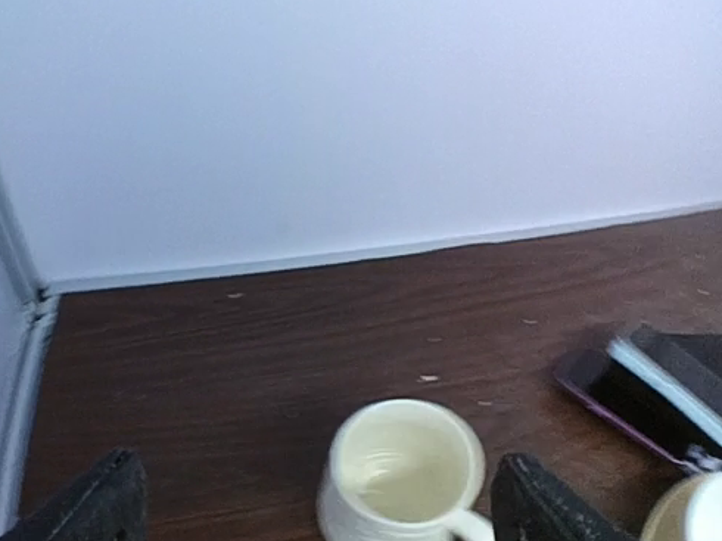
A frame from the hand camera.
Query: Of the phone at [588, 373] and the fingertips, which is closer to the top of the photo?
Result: the phone at [588, 373]
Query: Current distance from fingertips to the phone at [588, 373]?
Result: 40.1 cm
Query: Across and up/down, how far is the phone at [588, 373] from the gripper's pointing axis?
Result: 24.8 cm right, 20.0 cm down
